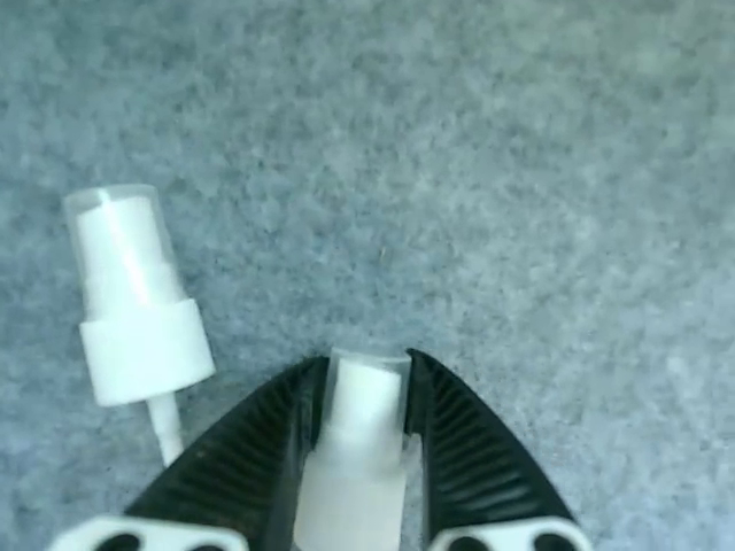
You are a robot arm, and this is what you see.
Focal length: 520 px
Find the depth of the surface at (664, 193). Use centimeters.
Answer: 12.1 cm
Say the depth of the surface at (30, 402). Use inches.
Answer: 4.8 in
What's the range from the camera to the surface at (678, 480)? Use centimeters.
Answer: 12.8 cm
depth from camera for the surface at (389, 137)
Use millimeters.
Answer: 119 mm
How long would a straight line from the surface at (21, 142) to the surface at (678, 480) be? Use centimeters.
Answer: 17.5 cm
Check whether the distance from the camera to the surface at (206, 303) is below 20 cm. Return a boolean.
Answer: true
